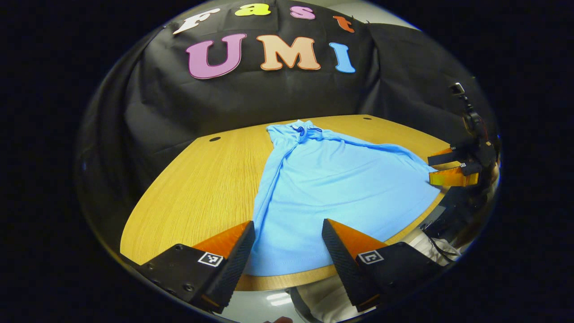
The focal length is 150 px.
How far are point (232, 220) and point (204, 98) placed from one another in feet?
2.180

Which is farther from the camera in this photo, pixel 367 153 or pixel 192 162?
pixel 192 162

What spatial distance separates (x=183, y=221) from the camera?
170 mm

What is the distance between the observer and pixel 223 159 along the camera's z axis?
372 millimetres

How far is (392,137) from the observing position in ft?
1.386

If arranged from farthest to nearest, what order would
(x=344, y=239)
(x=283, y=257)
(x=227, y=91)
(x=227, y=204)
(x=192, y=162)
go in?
(x=227, y=91) → (x=192, y=162) → (x=227, y=204) → (x=283, y=257) → (x=344, y=239)

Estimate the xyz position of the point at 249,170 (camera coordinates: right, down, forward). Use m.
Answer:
(-0.082, 0.012, 0.306)

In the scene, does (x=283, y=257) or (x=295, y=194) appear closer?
(x=283, y=257)

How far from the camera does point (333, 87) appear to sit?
2.271ft

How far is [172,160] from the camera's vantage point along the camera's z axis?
2.026ft

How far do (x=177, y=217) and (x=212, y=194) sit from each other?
0.088m

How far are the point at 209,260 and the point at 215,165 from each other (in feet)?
1.059

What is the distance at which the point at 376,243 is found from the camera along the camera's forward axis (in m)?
0.082

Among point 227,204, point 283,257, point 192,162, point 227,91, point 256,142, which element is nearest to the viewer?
point 283,257

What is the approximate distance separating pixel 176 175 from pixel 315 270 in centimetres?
40.3

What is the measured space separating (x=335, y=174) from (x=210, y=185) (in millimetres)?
246

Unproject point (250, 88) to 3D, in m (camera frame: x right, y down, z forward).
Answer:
(-0.177, -0.424, 0.589)

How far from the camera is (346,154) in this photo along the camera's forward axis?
1.020 ft

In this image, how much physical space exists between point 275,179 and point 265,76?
0.623m

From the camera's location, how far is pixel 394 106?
0.631 m

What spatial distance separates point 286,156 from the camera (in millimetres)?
330

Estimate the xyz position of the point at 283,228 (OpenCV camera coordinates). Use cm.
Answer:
(-0.3, 9.1, 16.6)

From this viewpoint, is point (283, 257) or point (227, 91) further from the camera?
point (227, 91)
